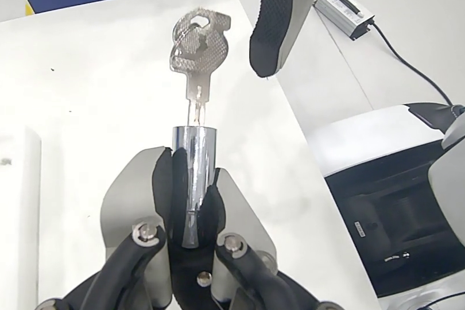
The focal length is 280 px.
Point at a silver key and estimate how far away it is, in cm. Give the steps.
Location: (201, 46)
Edge pixels: (169, 63), (216, 68)
Size in the image = √((216 − 169)² + (68 − 63)²) = 47 px
Actual size ≈ 2.0 cm
Distance from the camera = focal length × actual size ÷ size in the image = 280 × 2.0 ÷ 47 = 11.9 cm
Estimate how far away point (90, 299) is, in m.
0.07
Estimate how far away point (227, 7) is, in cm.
50.8
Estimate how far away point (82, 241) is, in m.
0.36
